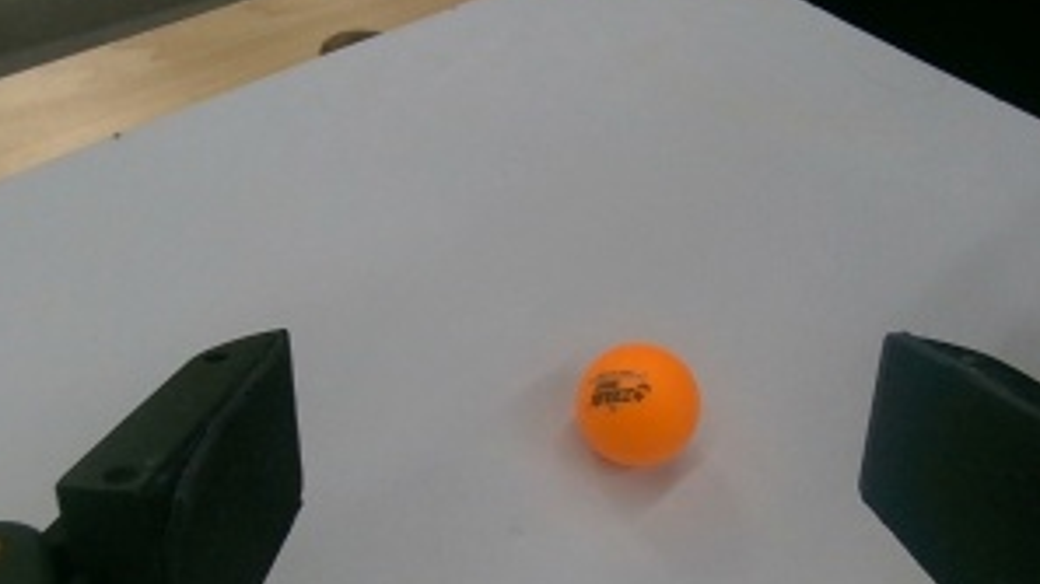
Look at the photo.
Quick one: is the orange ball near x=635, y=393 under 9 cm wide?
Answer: Yep
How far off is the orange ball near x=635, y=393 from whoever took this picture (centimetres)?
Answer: 23.2 cm
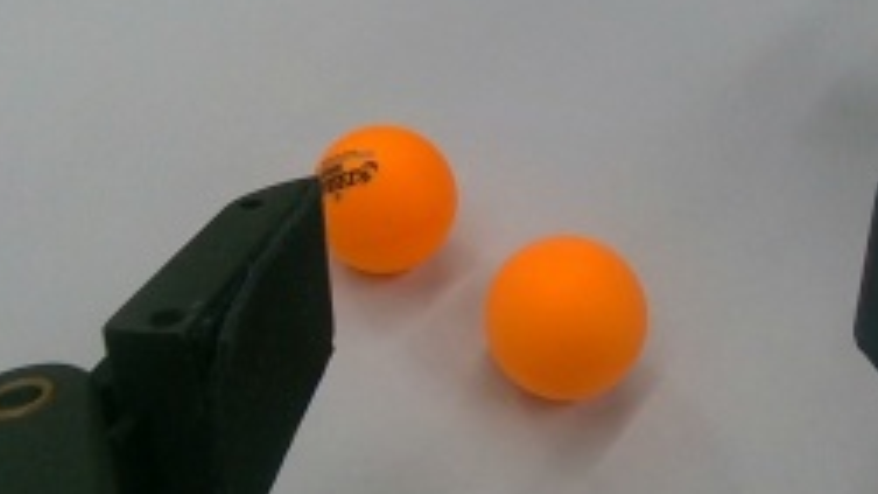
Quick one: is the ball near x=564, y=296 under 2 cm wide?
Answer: Nope
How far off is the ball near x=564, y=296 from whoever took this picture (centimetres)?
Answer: 17.3 cm
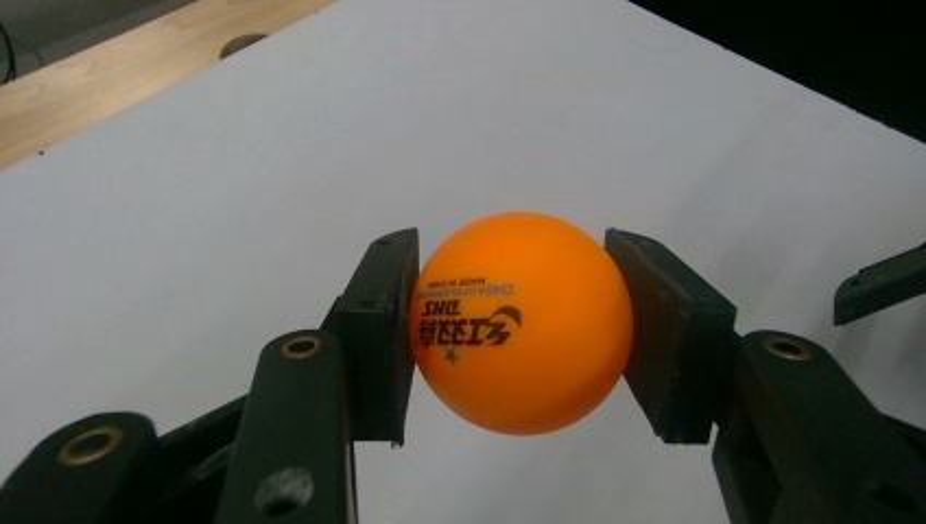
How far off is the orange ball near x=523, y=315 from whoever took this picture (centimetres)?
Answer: 7.9 cm
